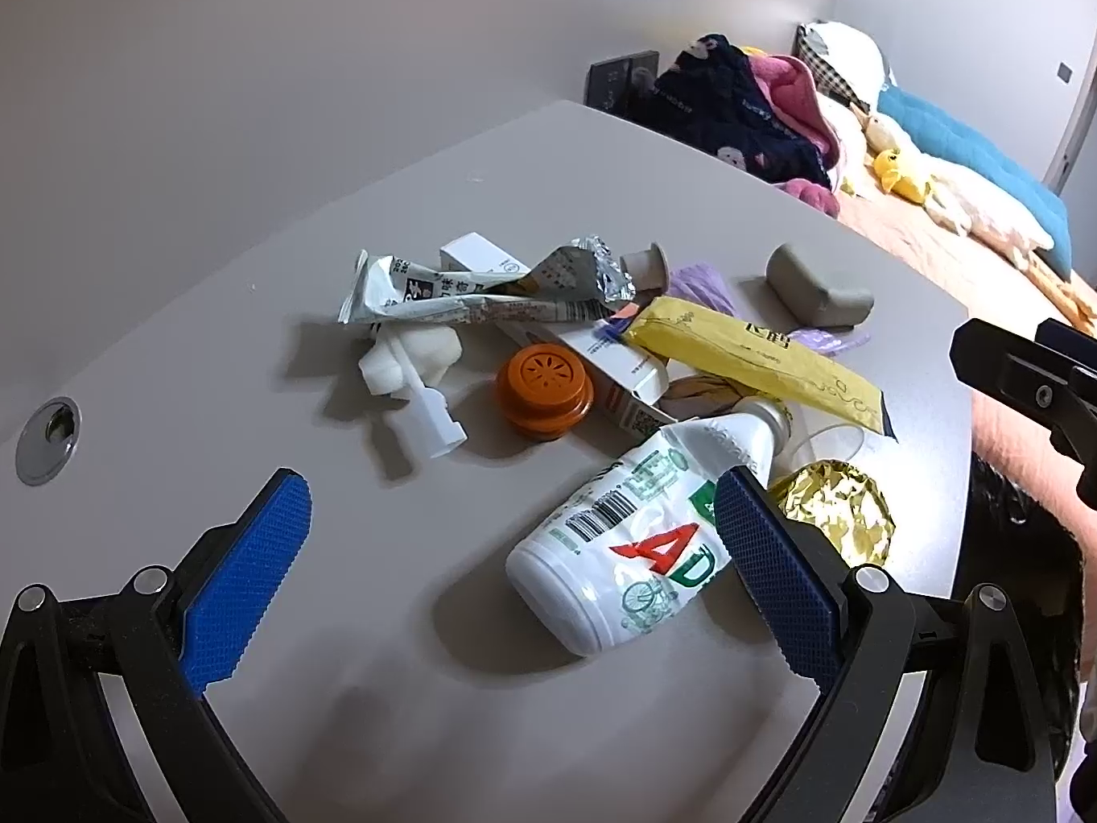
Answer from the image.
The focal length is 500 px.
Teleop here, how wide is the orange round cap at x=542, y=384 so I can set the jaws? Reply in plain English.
The orange round cap at x=542, y=384 is approximately 4.2 cm in width.
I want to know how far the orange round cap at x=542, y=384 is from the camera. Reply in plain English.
The distance from the camera to the orange round cap at x=542, y=384 is 21.6 cm.
